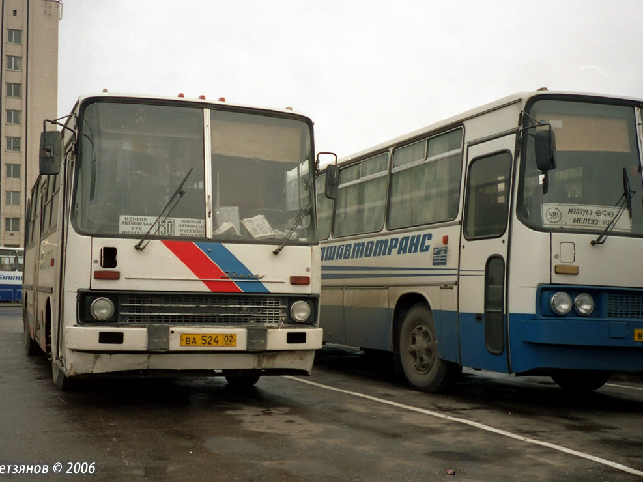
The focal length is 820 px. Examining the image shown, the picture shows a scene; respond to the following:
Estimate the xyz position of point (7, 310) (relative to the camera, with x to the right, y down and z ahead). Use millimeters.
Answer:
(-13418, 2965, 34697)

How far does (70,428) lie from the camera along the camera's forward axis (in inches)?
281

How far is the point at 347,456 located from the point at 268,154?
361 centimetres

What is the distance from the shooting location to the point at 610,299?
27.6 ft

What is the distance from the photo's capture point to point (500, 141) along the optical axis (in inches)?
355

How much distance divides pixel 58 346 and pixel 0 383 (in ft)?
7.67

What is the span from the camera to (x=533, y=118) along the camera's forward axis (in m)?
8.58

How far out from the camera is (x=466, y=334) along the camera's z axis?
361 inches

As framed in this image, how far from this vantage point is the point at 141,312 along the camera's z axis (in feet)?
25.9

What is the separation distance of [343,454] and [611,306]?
11.8 feet

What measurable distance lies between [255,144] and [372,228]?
12.0ft

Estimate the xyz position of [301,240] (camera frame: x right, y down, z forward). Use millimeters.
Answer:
(-206, -10, 8615)

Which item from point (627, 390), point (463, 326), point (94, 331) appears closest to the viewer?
point (94, 331)

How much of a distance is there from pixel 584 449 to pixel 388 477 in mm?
1965

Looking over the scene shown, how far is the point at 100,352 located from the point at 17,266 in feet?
119

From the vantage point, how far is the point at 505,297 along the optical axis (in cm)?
853

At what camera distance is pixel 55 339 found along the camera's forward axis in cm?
880

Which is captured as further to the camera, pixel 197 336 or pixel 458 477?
pixel 197 336

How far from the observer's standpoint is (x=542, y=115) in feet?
28.4

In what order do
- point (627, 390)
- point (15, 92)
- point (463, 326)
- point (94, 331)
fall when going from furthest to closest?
point (15, 92), point (627, 390), point (463, 326), point (94, 331)

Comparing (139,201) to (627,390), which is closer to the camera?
(139,201)

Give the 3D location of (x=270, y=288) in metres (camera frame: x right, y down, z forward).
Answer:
(-0.52, 0.48, 8.35)
